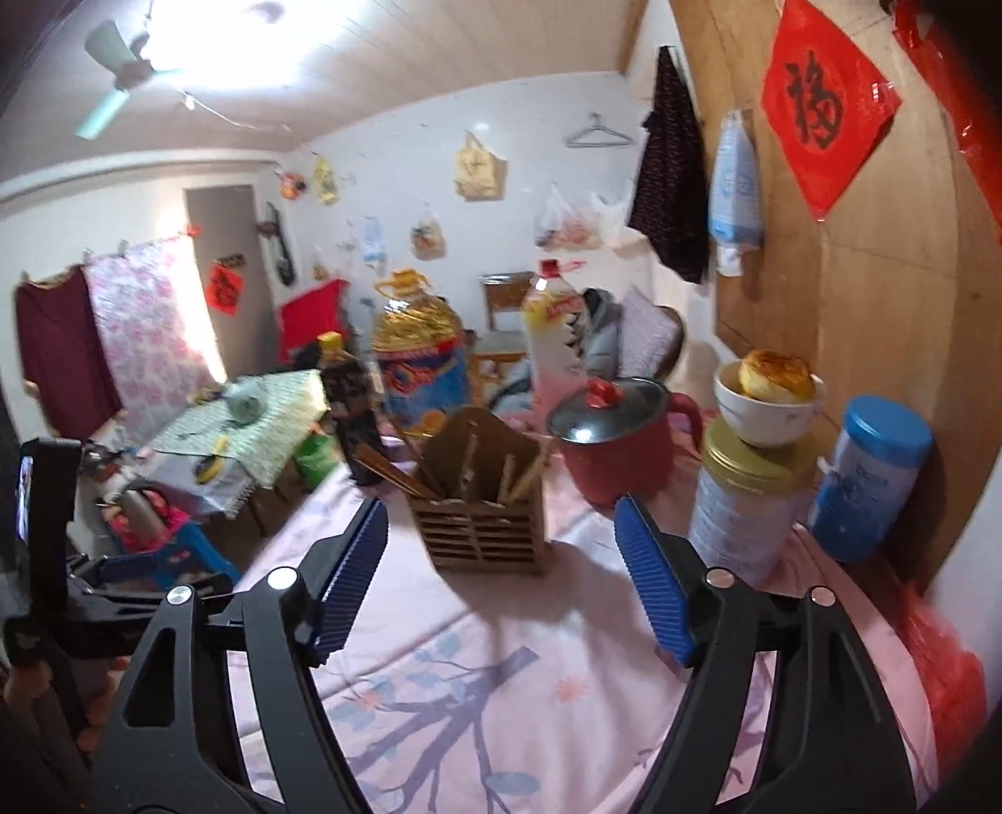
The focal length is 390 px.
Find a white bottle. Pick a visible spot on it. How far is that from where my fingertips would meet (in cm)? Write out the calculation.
Where the fingertips would meet: at (505, 507), depth: about 12.9 cm
White bottle: at (555, 312), depth: about 56.4 cm
Ahead = object depth - fingertip depth = 56.4 - 12.9 = 43.5 cm
Right of the fingertips: about 7.9 cm
Down from the fingertips: about -17.0 cm
Distance = sqrt(ahead^2 + right^2 + down^2) = sqrt(43.5^2 + 7.9^2 + (-17.0)^2) = 47.4 cm
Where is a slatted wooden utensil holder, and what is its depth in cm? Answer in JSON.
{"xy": [468, 535], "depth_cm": 41.8}
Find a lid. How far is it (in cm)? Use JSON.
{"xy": [607, 411], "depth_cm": 47.8}
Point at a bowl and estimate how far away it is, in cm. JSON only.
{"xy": [767, 425], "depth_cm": 27.4}
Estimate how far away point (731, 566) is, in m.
0.33
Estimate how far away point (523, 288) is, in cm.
251.6
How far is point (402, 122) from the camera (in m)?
2.13
